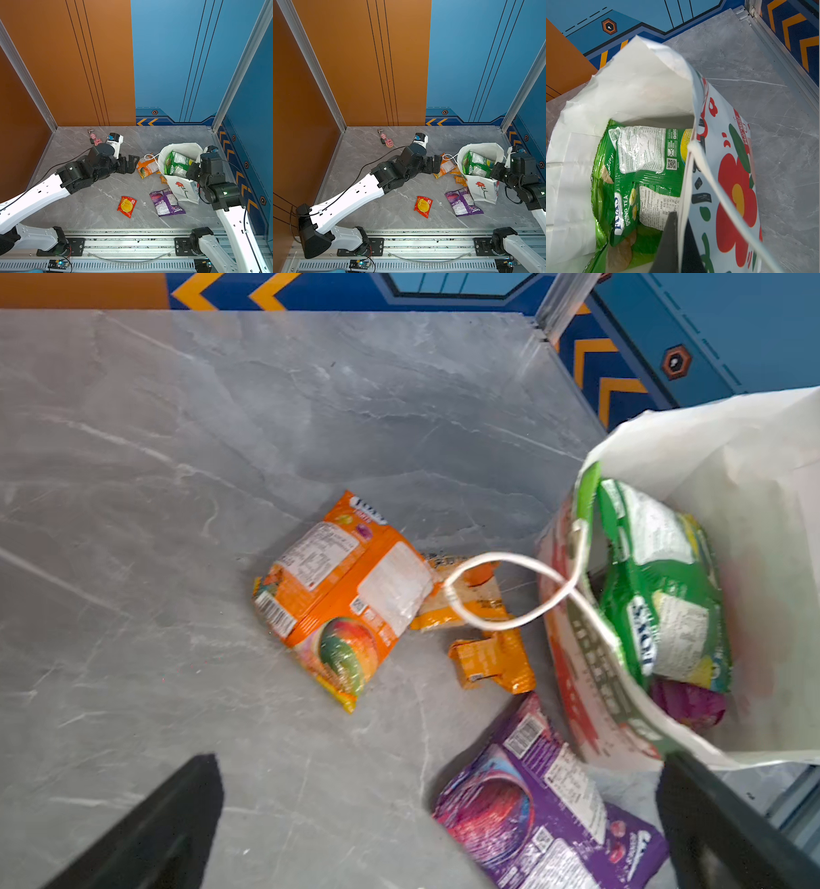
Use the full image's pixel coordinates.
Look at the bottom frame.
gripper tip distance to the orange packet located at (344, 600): 11.7 inches.
